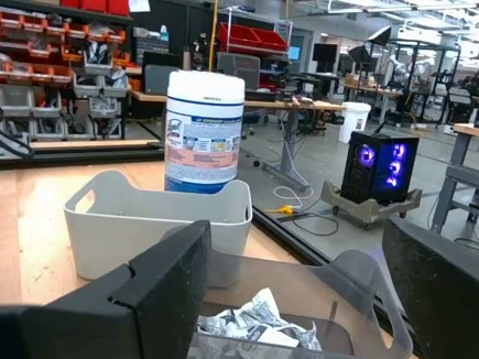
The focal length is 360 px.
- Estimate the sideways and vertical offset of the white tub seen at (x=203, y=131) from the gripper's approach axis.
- 3.6 inches left, 2.6 inches down
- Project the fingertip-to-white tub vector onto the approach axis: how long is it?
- 15.0 inches
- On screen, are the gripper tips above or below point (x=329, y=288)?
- above
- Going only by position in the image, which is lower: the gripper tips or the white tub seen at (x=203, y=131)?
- the gripper tips
